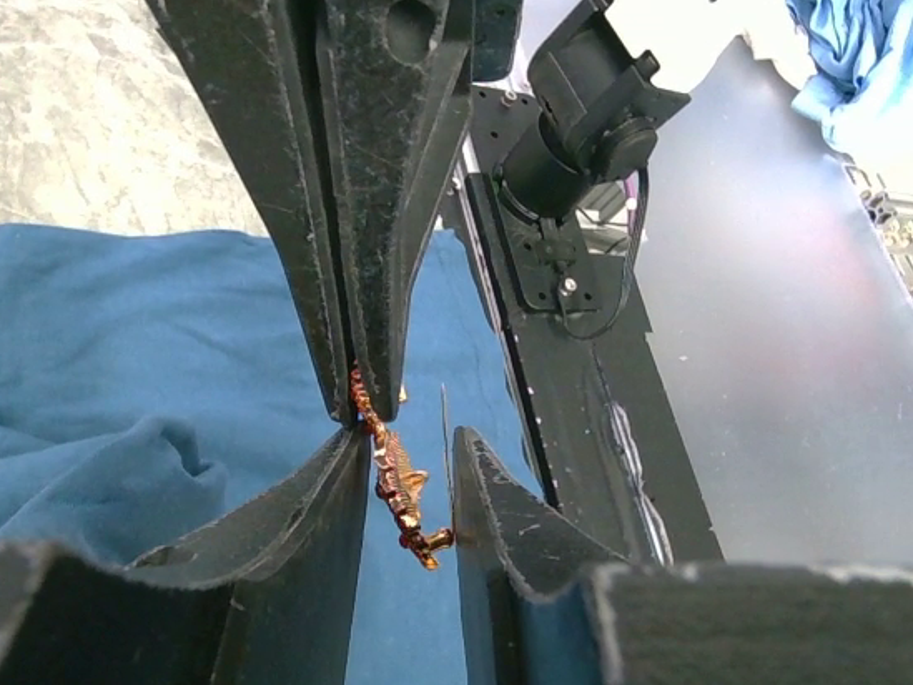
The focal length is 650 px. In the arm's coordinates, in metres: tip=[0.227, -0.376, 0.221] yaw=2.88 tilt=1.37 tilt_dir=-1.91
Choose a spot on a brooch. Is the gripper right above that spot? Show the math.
Brooch: at (396, 479)
Where the gripper would land: (274, 575)
Offset right in the picture ≈ -0.008 m, ignoring height (the point only appears right of the landing spot because of the viewpoint)
Offset up in the picture ≈ -0.015 m, ignoring height (the point only appears above the landing spot because of the viewpoint)
Picture right, in the arm's axes = (cos(yaw), sin(yaw)) = (cos(2.88), sin(2.88)) = (-0.966, 0.259)
Picture up, in the arm's axes = (-sin(yaw), cos(yaw)) = (-0.259, -0.966)
Move = offset right × picture right + offset up × picture up = -0.008 × (-0.966, 0.259) + (-0.015) × (-0.259, -0.966) = (0.012, 0.012) m
Goal = tip + move = (0.227, -0.376) + (0.012, 0.012) = (0.239, -0.364) m
Length of the move = √(0.012² + 0.012²) = 0.017 m
Lined up (within 0.02 m)? 0.017 < 0.02, so yes
